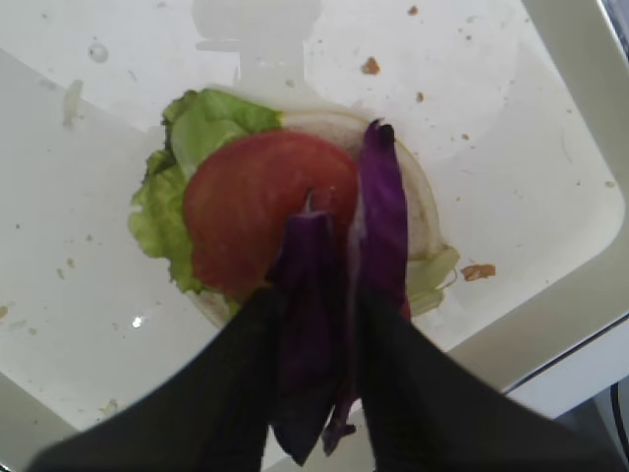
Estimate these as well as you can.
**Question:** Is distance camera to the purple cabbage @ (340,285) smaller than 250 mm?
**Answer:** yes

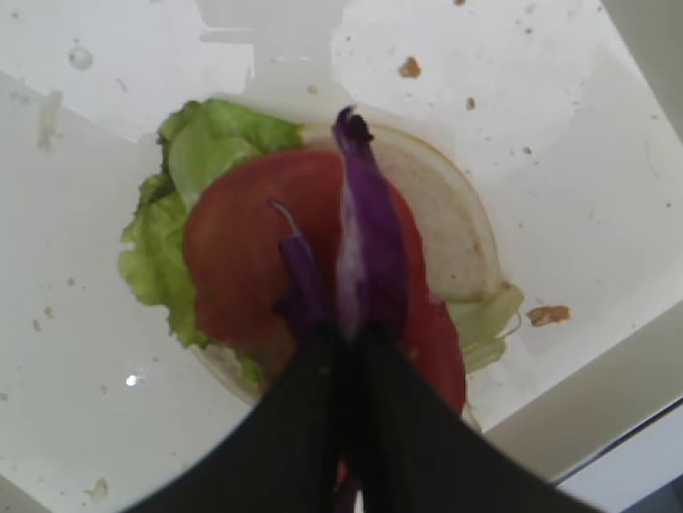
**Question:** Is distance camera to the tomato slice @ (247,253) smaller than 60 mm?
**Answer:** no

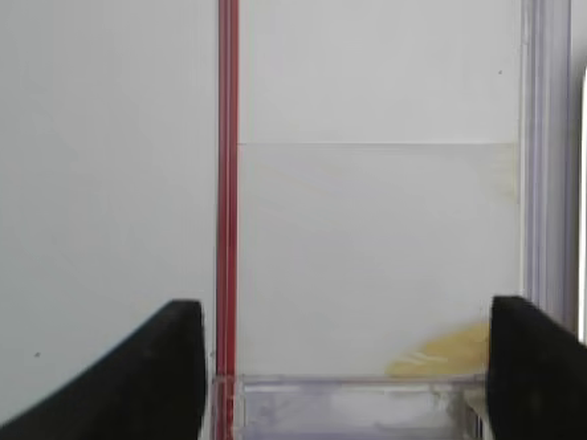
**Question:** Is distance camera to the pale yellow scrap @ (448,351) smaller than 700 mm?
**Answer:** yes

